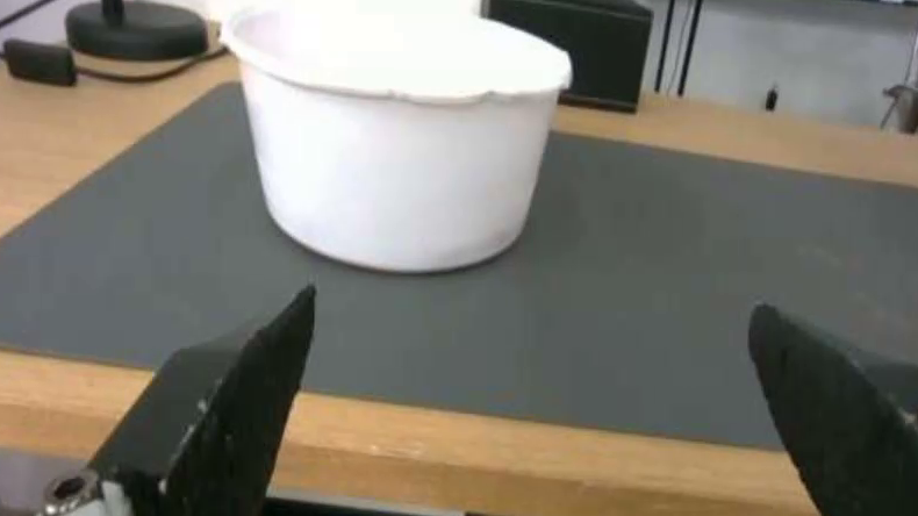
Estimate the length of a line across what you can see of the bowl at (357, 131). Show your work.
Physical size ~ 19.0 cm
Opposite edges: (251, 135), (551, 126)
Size in pixels = sqrt((551 - 251)**2 + (135 - 126)**2) = 300 px
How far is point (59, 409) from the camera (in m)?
0.25
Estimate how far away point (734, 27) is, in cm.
291.2
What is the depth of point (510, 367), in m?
0.31
